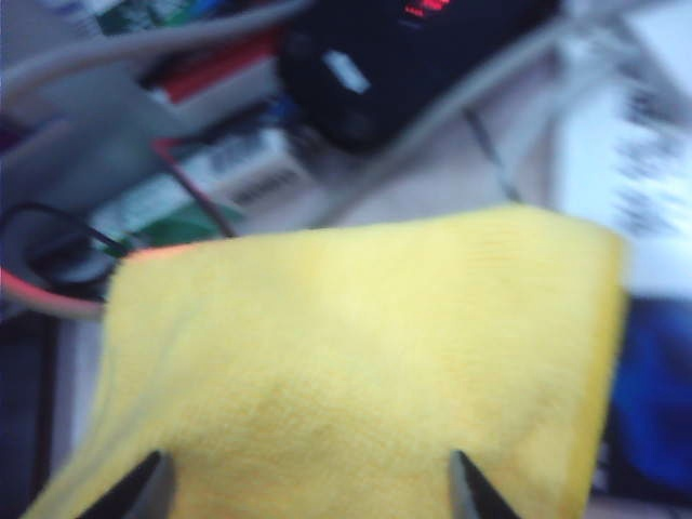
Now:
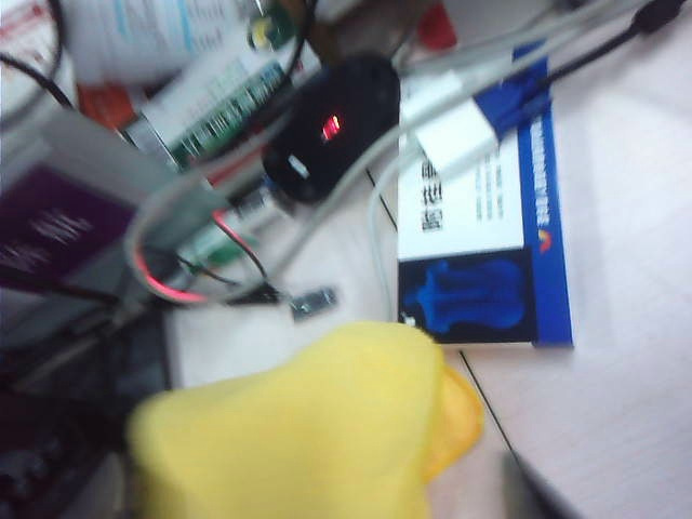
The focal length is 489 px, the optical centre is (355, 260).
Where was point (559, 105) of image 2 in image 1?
out of view
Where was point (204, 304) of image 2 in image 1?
hidden
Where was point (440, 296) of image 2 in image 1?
[672, 397]
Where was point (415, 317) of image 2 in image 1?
hidden
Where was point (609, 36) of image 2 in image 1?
out of view
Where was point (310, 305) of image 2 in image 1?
hidden
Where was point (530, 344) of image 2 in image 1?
out of view
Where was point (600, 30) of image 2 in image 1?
out of view
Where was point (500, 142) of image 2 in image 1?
out of view
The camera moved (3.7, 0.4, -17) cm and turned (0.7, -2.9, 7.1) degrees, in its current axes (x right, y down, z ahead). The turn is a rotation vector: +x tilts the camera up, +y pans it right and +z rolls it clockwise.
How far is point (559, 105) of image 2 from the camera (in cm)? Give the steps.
Same point in image 1: out of view, so can't triangulate
Estimated depth ≈ 31.0 cm
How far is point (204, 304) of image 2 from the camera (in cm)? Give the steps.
Same point in image 1: hidden, so can't triangulate
Estimated depth ≈ 39.8 cm
